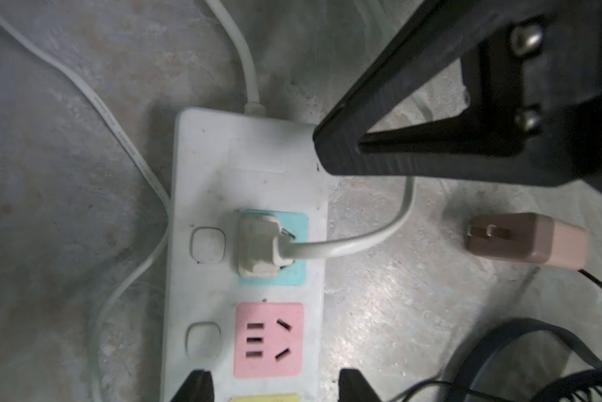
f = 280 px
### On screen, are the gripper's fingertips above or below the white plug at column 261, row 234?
Below.

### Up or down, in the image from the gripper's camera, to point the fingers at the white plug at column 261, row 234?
Up.

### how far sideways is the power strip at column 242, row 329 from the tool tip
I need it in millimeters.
16 millimeters to the left.

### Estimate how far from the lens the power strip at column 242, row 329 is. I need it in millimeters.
133 millimeters.

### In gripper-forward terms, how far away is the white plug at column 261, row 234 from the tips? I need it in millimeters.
44 millimeters.

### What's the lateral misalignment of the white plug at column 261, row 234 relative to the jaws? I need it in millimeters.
6 millimeters to the left.

